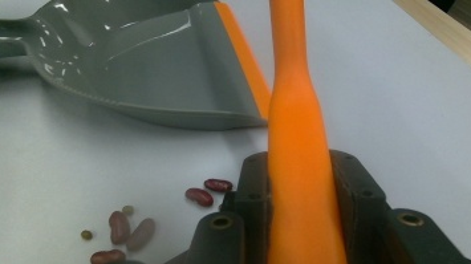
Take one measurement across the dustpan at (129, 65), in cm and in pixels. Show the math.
True span ≈ 14.6 cm
Edges: (33, 65), (256, 65)
Span in the image = 256 - 33 = 223 px
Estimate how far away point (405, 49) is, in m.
0.279
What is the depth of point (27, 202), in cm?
15.1
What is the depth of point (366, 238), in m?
0.075
